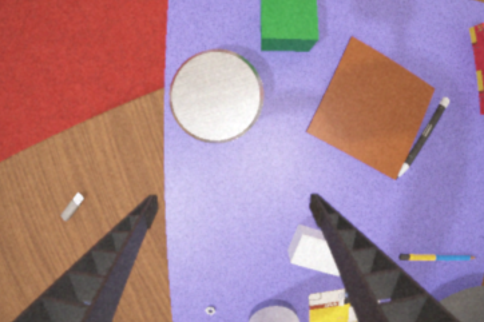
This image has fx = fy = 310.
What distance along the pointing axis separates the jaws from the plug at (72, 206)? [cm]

Moving straight along its axis, the tool tip reaches the level of the plug at (72, 206) after 13.2 centimeters.

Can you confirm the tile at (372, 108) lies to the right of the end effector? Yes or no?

yes

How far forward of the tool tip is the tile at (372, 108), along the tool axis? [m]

In the pointing direction, the distance still to close between the jaws and the tile at (372, 108) is 0.138 meters.

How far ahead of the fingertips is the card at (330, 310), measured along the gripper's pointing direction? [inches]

The card at (330, 310) lies ahead of the gripper tips, along the gripper axis, by 3.7 inches.

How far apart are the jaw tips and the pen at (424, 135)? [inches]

The distance separating the pen at (424, 135) from the fingertips is 9.3 inches.

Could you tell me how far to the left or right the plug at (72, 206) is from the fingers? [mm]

Taken left-right from the claw, the plug at (72, 206) is located 179 millimeters left.

